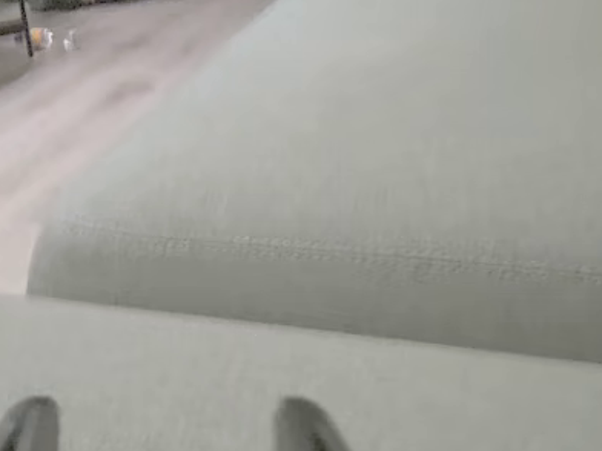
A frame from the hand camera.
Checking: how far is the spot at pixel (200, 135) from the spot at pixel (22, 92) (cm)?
160.1cm

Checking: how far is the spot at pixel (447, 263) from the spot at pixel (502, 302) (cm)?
4.0cm

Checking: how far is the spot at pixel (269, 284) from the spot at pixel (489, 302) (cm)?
13.2cm

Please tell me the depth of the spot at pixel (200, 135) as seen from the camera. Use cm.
62.9cm

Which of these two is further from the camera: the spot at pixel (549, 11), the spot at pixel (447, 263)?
the spot at pixel (549, 11)

